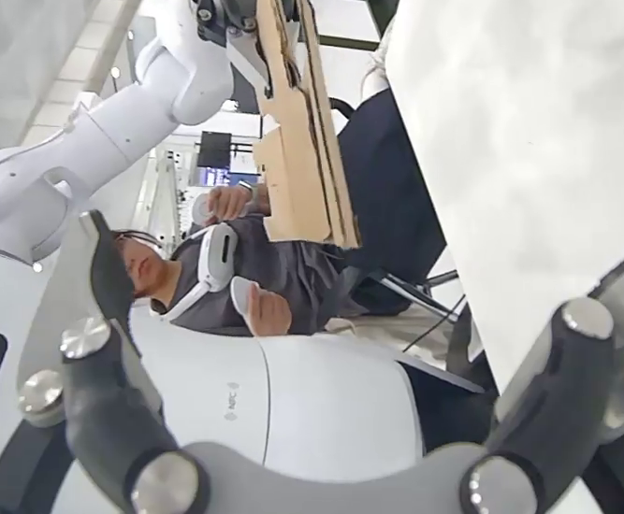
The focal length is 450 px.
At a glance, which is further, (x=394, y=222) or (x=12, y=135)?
(x=12, y=135)

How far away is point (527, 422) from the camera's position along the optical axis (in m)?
0.067

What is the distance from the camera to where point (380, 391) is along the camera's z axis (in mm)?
568

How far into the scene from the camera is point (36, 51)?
19.259ft

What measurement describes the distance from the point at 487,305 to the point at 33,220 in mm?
531

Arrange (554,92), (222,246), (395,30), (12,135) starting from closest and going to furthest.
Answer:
(554,92) < (395,30) < (222,246) < (12,135)

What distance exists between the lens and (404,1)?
0.603 metres

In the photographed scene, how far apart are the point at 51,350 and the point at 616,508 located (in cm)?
10.6

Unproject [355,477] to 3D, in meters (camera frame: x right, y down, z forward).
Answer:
(0.046, 0.235, 0.515)

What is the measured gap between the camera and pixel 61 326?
0.093m

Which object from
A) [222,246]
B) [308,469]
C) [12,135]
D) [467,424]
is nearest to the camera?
[308,469]

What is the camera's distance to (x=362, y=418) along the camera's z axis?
540 millimetres

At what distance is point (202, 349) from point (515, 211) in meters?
0.364

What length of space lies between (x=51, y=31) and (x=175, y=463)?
7738 millimetres

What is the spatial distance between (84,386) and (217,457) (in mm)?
26

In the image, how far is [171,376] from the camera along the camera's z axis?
488mm

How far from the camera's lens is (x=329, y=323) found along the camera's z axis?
1077 mm

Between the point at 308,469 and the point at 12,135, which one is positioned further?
the point at 12,135

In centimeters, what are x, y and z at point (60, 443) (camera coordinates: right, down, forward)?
(-4.3, 3.2, 8.4)

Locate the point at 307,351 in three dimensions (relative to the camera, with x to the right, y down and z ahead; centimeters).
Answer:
(-0.7, 11.2, 57.0)

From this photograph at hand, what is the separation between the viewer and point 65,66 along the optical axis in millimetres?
6247

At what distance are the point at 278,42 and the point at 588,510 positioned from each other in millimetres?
380

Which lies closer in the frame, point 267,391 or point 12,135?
point 267,391
